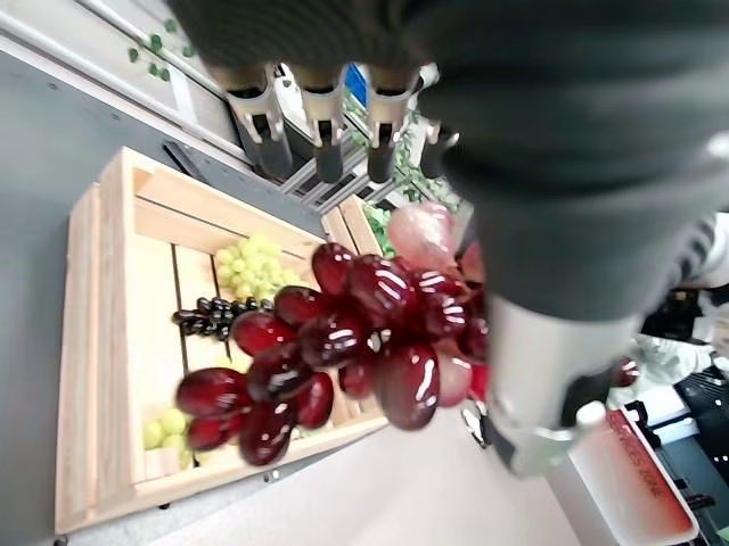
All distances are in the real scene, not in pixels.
Input: How far off is the spot at (219, 233) from the spot at (251, 121)?
Output: About 17.9 inches apart.
Input: Tell me how far into the scene the spot at (219, 233) sits, measured from the camera.
Output: Its depth is about 21.8 inches.
Input: Does the camera see the spot at (48, 97) from a shorter distance than the spot at (105, 263)? True or false?
Output: false
Input: In terms of distance from the camera, does the spot at (514, 327) exceed the spot at (251, 121)? True or false?
Output: false
Input: In this image, which is closer: the spot at (261, 491) or the spot at (650, 216)?
Output: The spot at (650, 216) is closer.
Input: Any idea how far the spot at (48, 97) is from the spot at (261, 491)?
Output: The distance is about 25.9 inches.
